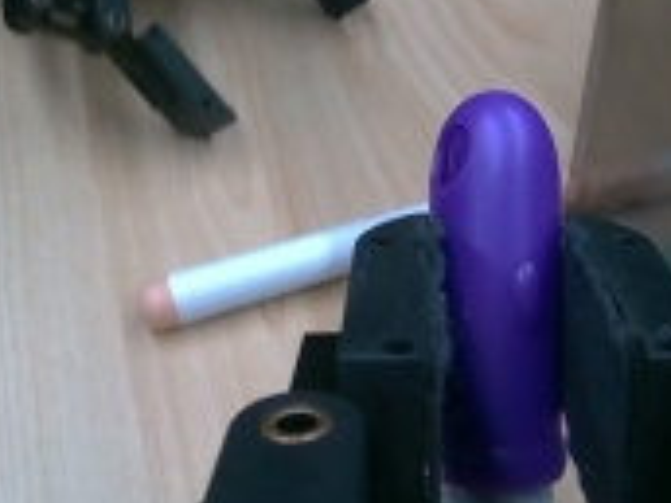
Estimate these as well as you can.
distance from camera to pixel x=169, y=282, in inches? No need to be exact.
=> Approximately 10 inches.
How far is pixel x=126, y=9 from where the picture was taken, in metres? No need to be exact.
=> Approximately 0.27 metres.
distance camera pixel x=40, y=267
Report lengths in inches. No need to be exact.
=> Approximately 10 inches.
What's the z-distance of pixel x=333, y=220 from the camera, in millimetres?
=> Approximately 277 millimetres.
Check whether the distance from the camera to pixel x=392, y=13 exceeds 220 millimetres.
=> Yes.
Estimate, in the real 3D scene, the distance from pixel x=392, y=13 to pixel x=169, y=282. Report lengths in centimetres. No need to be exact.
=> Approximately 16 centimetres.
